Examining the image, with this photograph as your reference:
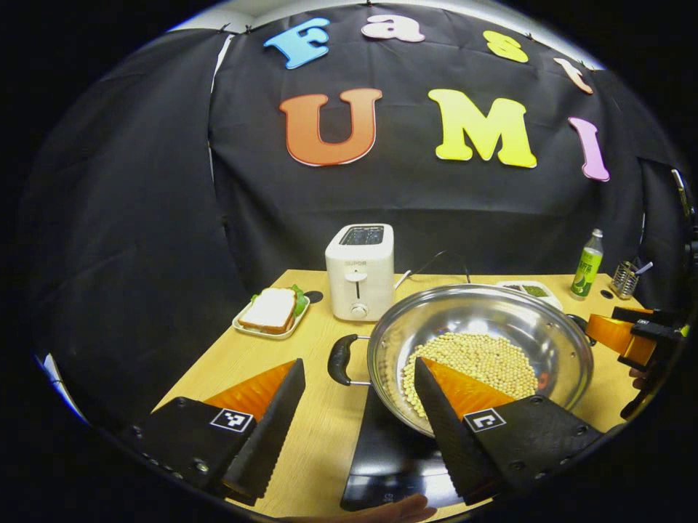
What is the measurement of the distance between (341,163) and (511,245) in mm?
592

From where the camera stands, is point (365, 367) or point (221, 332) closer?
point (365, 367)

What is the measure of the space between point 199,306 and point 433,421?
2.437ft

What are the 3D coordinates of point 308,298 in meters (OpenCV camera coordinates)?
(-0.095, 0.097, 0.533)

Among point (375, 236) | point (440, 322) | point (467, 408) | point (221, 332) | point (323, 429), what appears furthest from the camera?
point (221, 332)

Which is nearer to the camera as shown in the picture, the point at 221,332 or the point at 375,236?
the point at 375,236

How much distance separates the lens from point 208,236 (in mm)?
629

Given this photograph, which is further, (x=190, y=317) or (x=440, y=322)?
(x=190, y=317)

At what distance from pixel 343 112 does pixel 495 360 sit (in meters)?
0.757

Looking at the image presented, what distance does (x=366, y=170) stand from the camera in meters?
0.621

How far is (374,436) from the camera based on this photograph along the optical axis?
18.7cm

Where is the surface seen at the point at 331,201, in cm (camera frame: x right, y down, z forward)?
(-5.2, -20.1, 66.5)

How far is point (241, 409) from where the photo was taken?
76mm

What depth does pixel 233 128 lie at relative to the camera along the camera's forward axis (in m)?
0.573

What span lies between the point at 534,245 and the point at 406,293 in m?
0.484

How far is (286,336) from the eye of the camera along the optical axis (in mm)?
390

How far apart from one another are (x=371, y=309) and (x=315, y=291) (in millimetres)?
192

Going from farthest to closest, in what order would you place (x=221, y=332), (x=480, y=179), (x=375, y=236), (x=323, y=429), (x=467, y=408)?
(x=221, y=332), (x=480, y=179), (x=375, y=236), (x=323, y=429), (x=467, y=408)

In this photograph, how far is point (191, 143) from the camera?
0.508 m

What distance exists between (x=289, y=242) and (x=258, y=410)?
677 millimetres

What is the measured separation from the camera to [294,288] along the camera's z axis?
1.669 feet

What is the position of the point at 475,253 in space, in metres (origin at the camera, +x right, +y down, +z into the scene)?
(0.386, -0.028, 0.638)

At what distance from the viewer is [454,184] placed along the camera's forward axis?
1.943ft
